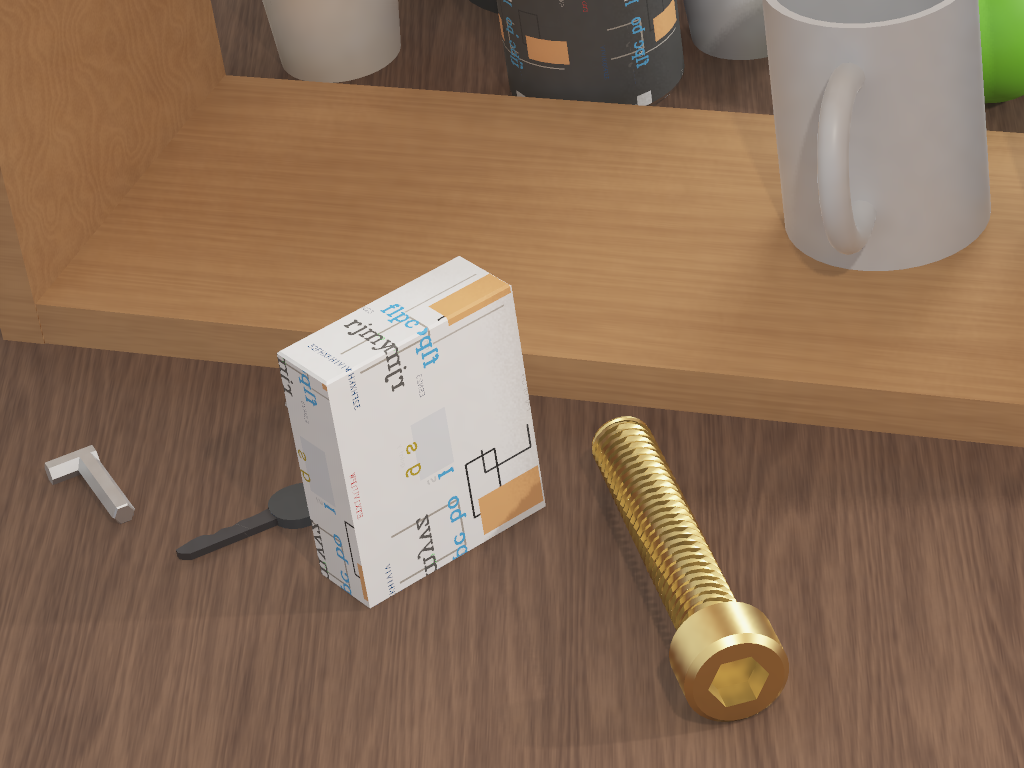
Compared with the bolt seen at (690, 583), is point (79, 148) closer to the camera?
no

What's the camera depth reading for the hex key seen at (94, 478)? I need it in cm.
110.7

Does the mug seen at (879, 128) sit beyond the 40 cm mark from the camera?
yes

What's the z-distance of point (510, 468) from the camera? I need it in cm.
105.6

Measure the straight-line distance from the bolt seen at (690, 583) to the box seen at (413, 429). I need it in cm.
9.8

